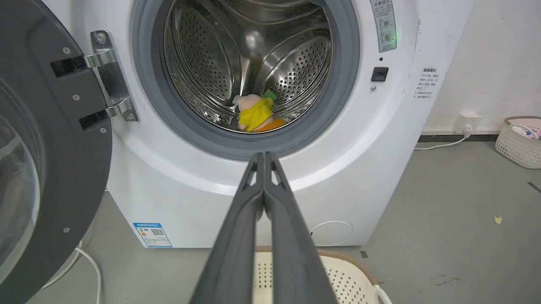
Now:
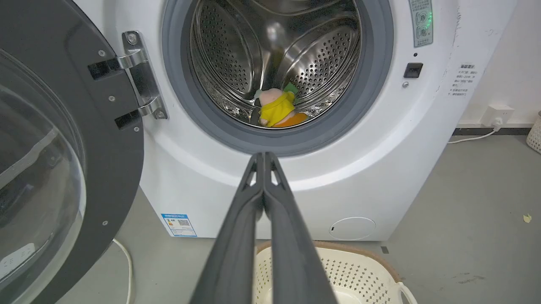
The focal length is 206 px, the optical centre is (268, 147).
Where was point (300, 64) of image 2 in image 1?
[280, 72]
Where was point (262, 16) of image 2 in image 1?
[241, 24]
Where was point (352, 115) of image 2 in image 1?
[325, 117]
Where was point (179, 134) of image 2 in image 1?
[151, 138]
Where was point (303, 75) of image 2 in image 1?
[282, 82]
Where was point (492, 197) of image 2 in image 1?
[465, 200]
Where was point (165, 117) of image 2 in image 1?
[136, 119]
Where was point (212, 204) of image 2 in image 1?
[187, 211]
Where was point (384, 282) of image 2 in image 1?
[362, 286]
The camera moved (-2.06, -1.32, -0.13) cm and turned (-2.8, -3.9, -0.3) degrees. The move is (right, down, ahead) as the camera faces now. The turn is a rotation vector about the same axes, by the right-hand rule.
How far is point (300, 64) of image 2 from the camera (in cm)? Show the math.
In image 1: (280, 72)
Lens distortion: small
Corrected for the turn = (280, 72) rotated by (2.8, 3.9, 0.3) degrees = (295, 60)
Parallax in x = 295 - 300 = -5 px, too small to triangulate
Estimated depth ≈ 65.5 cm
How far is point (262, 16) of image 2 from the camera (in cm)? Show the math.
In image 1: (241, 24)
Lens distortion: small
Corrected for the turn = (241, 24) rotated by (2.8, 3.9, 0.3) degrees = (255, 11)
Parallax in x = 255 - 262 = -7 px, too small to triangulate
Estimated depth ≈ 58.3 cm
